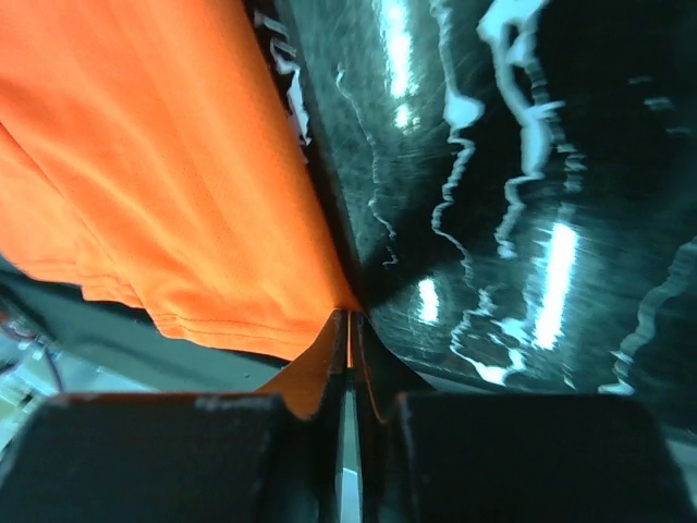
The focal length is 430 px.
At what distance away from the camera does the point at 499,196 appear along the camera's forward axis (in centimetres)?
9.7

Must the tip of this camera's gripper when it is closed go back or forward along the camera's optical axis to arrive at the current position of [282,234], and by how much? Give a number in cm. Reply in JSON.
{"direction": "back", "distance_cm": 2.1}

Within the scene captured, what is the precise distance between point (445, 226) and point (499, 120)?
0.03 meters

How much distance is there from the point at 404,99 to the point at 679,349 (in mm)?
92

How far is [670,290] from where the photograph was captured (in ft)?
0.31

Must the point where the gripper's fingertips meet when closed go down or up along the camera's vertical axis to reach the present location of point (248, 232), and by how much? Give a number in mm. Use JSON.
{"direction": "up", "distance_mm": 30}

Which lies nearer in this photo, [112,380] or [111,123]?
[111,123]

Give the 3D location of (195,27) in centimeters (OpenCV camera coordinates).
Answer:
(-3.4, -5.2, 9.2)

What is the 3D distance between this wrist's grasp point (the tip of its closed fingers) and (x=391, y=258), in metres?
0.03

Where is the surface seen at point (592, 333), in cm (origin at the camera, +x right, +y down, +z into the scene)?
(6.5, 1.8, 11.5)

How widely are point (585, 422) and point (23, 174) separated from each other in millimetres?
223

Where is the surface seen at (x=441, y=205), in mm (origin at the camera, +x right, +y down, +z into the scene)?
(22, -15, 106)

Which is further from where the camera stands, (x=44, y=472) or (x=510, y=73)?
(x=510, y=73)

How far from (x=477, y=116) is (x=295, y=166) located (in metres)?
0.05

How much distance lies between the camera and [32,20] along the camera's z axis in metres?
0.11

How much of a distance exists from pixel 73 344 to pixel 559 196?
0.43 m

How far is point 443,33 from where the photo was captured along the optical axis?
0.253ft

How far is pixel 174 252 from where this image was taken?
16.1 centimetres

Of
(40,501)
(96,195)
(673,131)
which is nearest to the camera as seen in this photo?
(40,501)

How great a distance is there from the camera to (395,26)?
80 millimetres

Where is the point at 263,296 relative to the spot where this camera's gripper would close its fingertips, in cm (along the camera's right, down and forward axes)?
(-3.1, -0.8, 0.9)

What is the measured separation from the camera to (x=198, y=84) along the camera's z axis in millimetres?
103

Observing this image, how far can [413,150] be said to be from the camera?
9.8 centimetres

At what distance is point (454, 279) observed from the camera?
12.3 cm

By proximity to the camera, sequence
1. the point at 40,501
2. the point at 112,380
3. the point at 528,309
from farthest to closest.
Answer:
the point at 112,380, the point at 528,309, the point at 40,501
